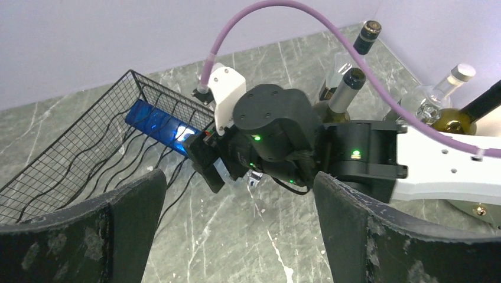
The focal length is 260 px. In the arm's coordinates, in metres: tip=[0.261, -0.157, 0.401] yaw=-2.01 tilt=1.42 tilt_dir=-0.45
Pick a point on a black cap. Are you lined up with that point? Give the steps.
Black cap: at (354, 78)
Spot straight below the gripper: (225, 255)
Offset right in the picture ≈ 0.151 m
Offset up in the picture ≈ 0.185 m
Picture right, in the arm's axes = (cos(yaw), sin(yaw)) = (cos(-2.01), sin(-2.01)) = (-0.425, -0.905)
Picture up, in the arm's axes = (-sin(yaw), cos(yaw)) = (0.905, -0.425)
Move = offset right × picture right + offset up × picture up = 0.151 × (-0.425, -0.905) + 0.185 × (0.905, -0.425) = (0.103, -0.215) m
Target = tip + move = (0.261, -0.157) + (0.103, -0.215) = (0.364, -0.372) m
Distance to move = √(0.103² + (-0.215)²) = 0.238 m
Lined up (within 0.02 m)? 0.238 ≥ 0.02, so no
